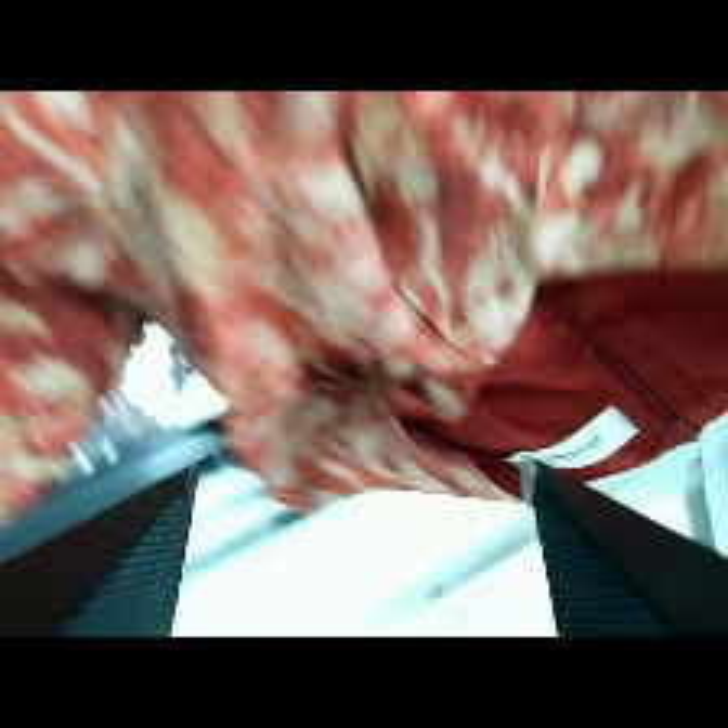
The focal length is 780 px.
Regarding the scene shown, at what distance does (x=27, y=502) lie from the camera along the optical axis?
0.34 m

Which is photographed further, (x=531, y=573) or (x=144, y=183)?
(x=531, y=573)

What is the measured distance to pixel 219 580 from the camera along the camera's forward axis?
1.296 ft

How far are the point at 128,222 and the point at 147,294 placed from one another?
0.04 m

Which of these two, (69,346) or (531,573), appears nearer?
(69,346)

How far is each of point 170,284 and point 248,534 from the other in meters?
0.15

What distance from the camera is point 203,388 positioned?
37.6 centimetres

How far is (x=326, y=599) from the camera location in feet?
1.37

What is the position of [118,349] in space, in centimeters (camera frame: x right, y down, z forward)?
(-9.6, -1.2, 33.9)

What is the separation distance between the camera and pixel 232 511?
393 millimetres

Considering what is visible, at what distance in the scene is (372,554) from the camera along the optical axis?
423 mm

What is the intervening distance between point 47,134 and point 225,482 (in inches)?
7.72

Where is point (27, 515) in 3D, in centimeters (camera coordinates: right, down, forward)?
(-14.5, 6.4, 36.1)

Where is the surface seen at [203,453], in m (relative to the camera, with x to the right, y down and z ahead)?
(-0.068, 0.038, 0.385)

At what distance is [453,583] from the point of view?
447mm

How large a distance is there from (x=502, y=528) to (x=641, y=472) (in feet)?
0.31

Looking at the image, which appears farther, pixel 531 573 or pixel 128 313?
pixel 531 573

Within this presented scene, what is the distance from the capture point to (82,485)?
367 mm

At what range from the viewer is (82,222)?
275 mm

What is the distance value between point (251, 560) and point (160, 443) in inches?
3.09
